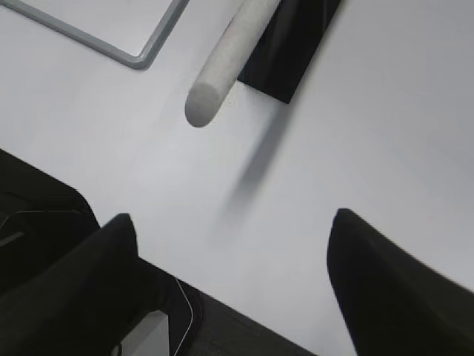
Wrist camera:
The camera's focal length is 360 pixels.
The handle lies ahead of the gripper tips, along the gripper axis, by 0.092 m.
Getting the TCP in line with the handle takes 0.003 m to the left and 0.043 m up.
